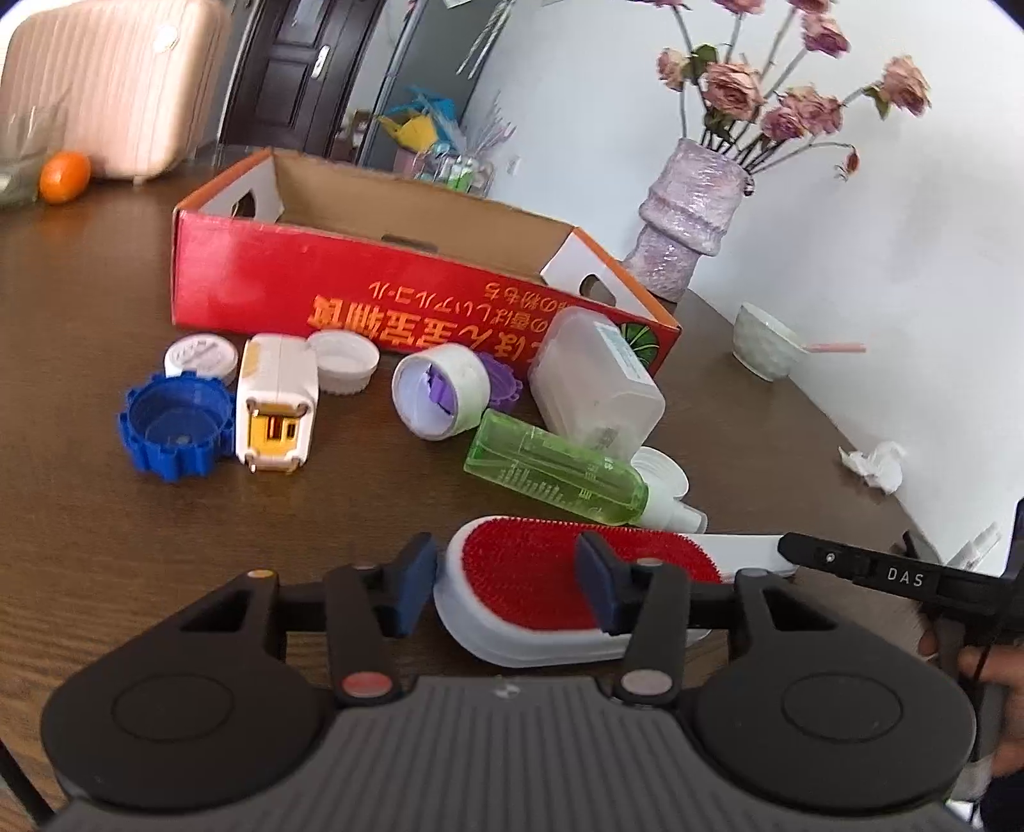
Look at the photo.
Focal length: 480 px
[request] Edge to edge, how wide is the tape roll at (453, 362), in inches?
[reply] I'd put it at 1.9 in.
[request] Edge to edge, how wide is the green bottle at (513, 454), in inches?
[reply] I'd put it at 1.2 in.
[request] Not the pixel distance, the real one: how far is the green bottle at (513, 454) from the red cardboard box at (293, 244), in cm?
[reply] Somewhere around 15.3 cm.
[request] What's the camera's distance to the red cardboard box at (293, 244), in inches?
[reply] That's 8.4 in.
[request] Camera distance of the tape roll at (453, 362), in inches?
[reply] Maybe 8.6 in.
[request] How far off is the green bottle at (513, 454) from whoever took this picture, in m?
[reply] That's 0.209 m.
